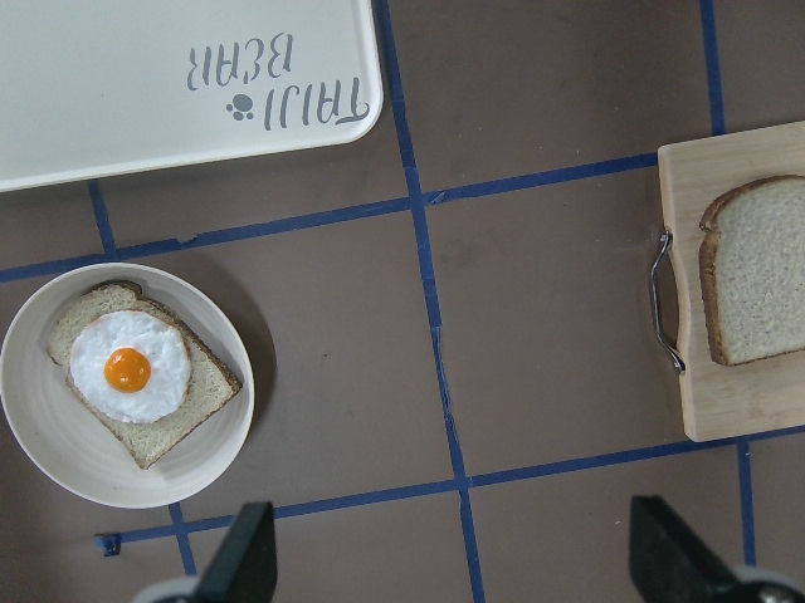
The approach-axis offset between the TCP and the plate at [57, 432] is 311 millimetres.
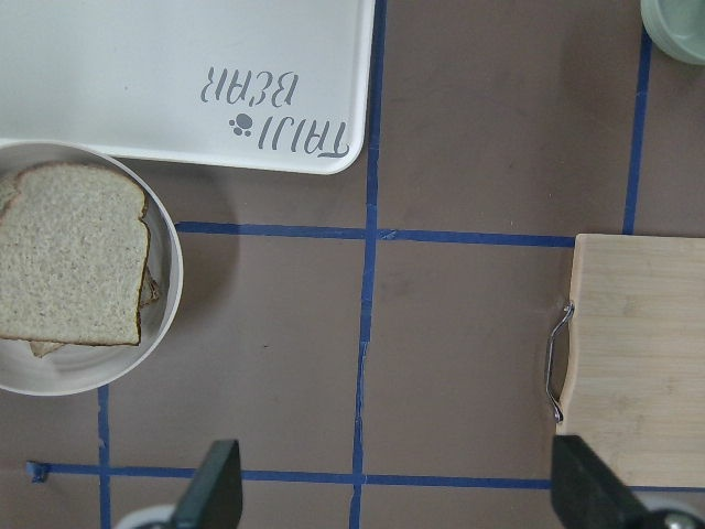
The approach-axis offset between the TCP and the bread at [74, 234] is 240 millimetres.
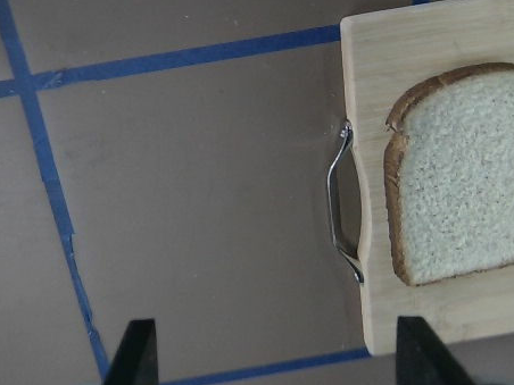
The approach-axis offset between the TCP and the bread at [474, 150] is 170 millimetres.
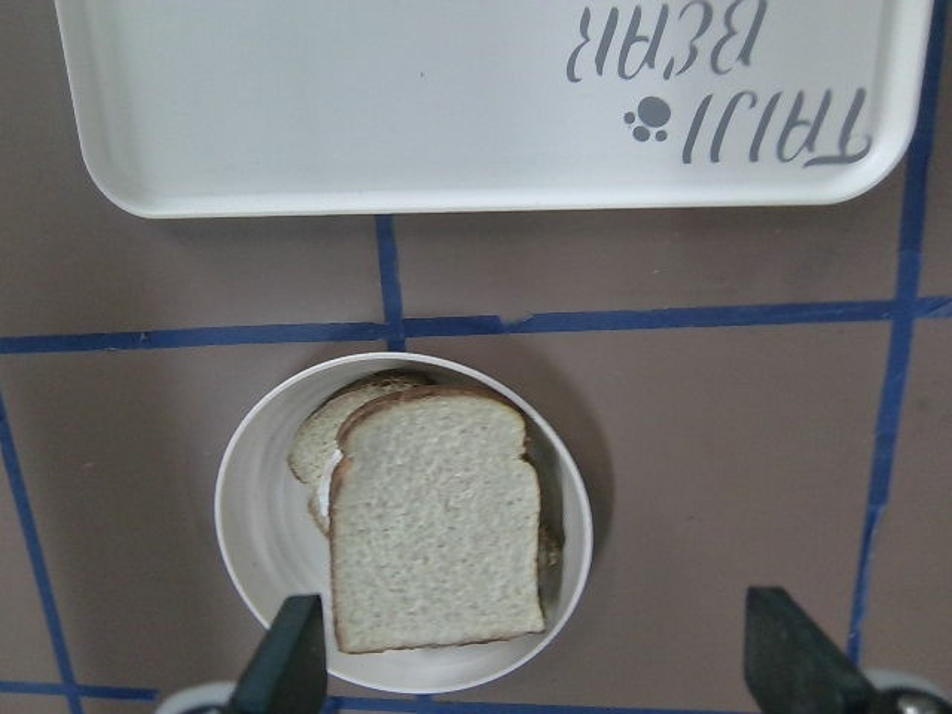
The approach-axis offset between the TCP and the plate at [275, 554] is 225 millimetres.
